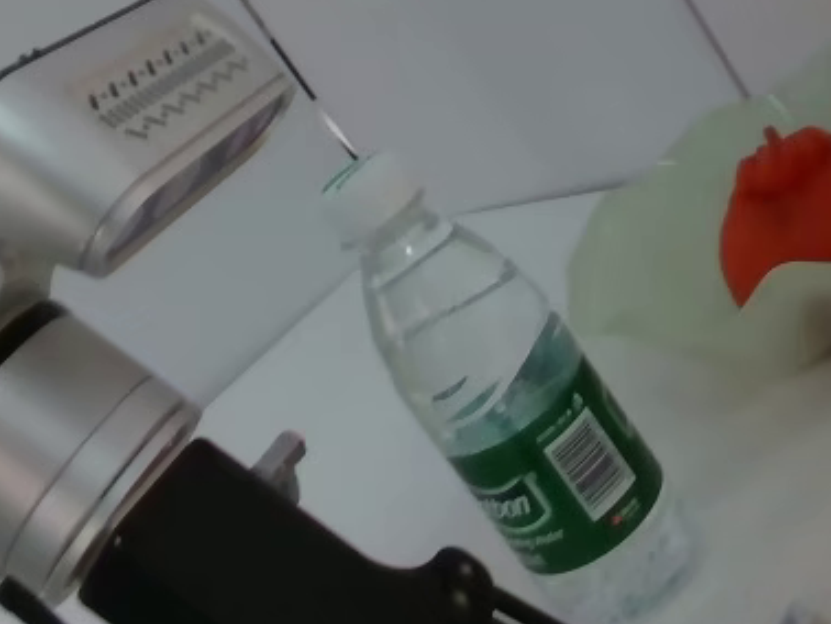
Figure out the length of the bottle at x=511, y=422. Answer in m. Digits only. 0.179
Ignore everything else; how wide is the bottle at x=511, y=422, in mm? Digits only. 58
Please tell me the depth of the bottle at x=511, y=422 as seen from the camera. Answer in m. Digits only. 0.433
